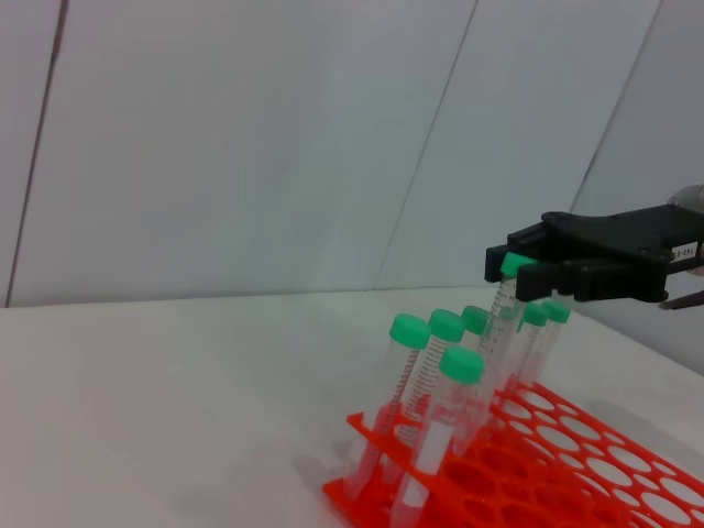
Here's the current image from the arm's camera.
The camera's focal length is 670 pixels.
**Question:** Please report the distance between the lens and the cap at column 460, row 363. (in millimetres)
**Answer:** It's roughly 331 mm from the lens.

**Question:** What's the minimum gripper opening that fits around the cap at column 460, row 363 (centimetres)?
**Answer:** I'd put it at 2.1 cm.

